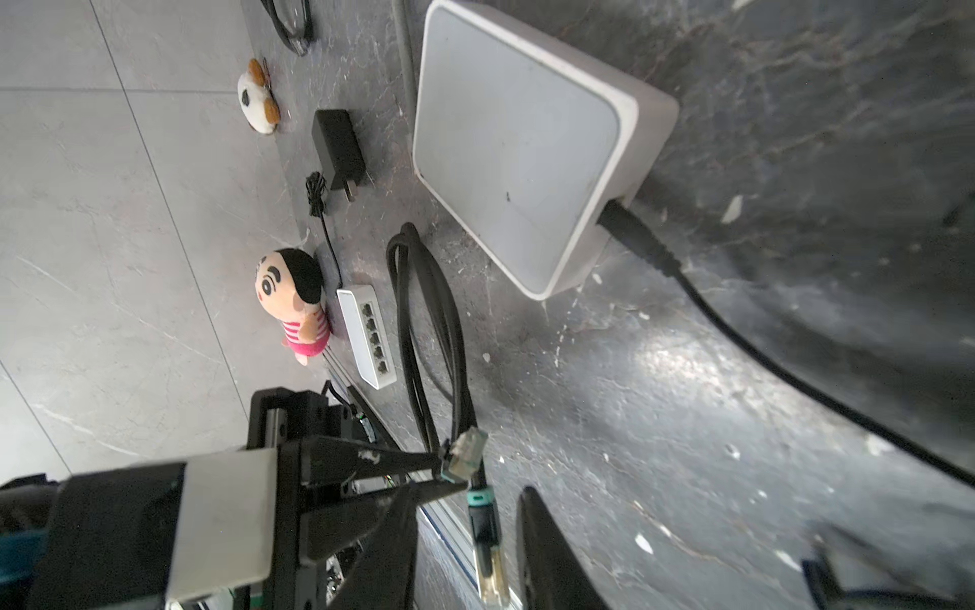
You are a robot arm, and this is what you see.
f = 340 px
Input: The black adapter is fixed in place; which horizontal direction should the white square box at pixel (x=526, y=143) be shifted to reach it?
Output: left
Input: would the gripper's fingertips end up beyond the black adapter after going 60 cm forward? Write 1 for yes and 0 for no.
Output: 1
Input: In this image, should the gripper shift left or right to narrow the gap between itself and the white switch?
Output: left
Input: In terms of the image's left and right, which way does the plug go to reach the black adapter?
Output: left
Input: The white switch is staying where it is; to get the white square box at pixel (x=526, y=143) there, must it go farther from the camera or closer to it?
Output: farther
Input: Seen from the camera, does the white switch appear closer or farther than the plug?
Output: farther
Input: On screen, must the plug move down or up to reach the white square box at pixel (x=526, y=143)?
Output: up
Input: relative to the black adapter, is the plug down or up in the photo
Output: down
